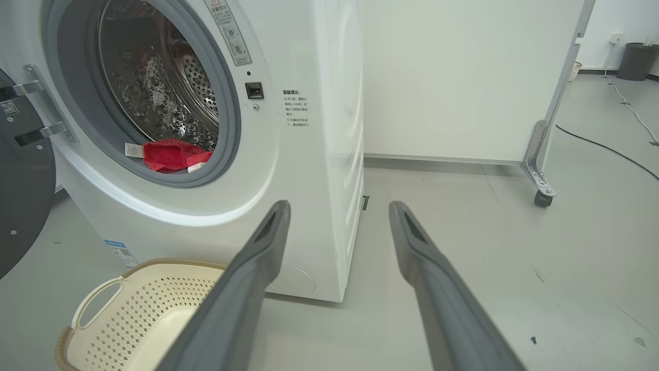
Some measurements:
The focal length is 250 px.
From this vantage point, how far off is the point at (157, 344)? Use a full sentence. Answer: Seen from the camera, the point at (157, 344) lies at a depth of 53.4 centimeters.
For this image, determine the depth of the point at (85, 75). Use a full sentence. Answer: In camera coordinates, the point at (85, 75) has a depth of 42.0 centimeters.
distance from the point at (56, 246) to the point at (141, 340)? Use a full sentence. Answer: In the real scene, the point at (56, 246) and the point at (141, 340) are separated by 62.0 centimeters, point to point.
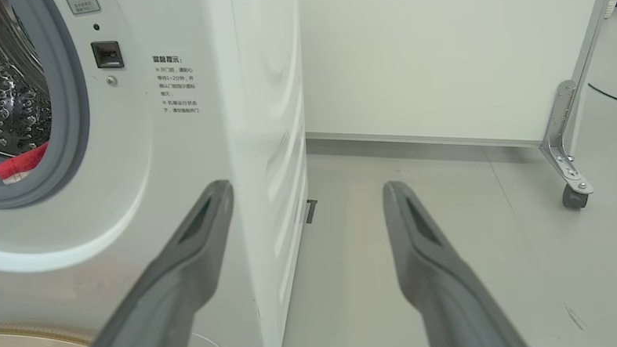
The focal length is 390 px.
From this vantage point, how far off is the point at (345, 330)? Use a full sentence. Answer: Seen from the camera, the point at (345, 330) lies at a depth of 61.8 centimeters.
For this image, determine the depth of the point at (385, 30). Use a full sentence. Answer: In camera coordinates, the point at (385, 30) has a depth of 85.7 centimeters.
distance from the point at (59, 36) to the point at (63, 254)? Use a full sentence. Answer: In the real scene, the point at (59, 36) and the point at (63, 254) are separated by 25.1 centimeters, point to point.
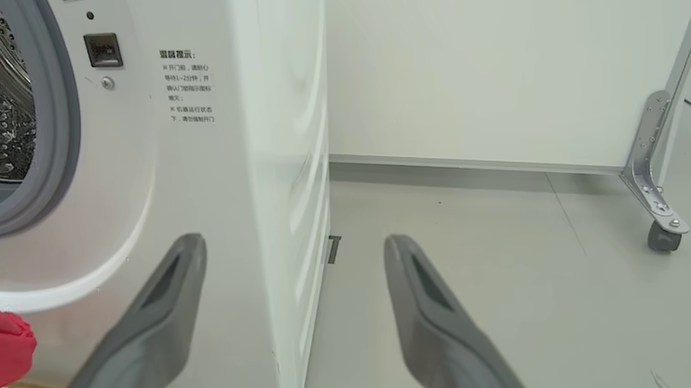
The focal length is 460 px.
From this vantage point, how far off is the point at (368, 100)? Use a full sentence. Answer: Seen from the camera, the point at (368, 100) lies at a depth of 94.1 centimeters.
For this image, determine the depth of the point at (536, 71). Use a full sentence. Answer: In camera coordinates, the point at (536, 71) has a depth of 89.4 centimeters.
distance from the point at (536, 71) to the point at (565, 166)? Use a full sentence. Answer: In the real scene, the point at (536, 71) and the point at (565, 166) are separated by 21.0 centimeters, point to point.
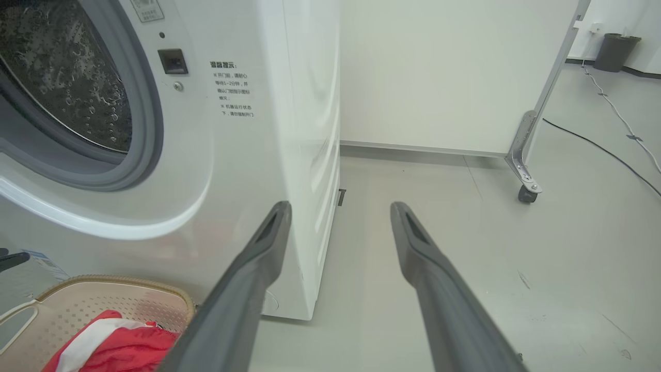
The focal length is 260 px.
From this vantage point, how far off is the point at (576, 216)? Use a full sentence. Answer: Seen from the camera, the point at (576, 216) lies at a depth of 72.6 centimeters.
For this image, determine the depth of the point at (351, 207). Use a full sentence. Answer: In camera coordinates, the point at (351, 207) has a depth of 77.8 centimeters.
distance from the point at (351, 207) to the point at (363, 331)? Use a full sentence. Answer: In the real scene, the point at (351, 207) and the point at (363, 331) are separated by 37.2 centimeters, point to point.
